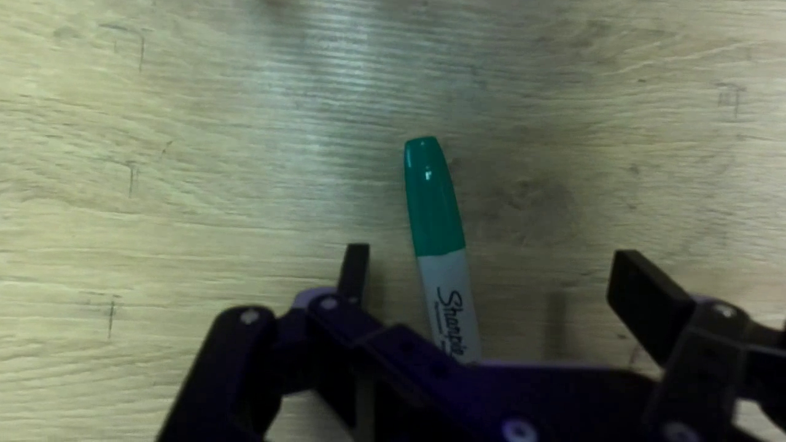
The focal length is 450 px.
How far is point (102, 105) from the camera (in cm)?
20.3
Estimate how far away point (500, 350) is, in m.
0.211
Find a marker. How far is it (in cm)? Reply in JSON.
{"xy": [435, 218], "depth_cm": 19.3}
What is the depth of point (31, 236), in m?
0.202
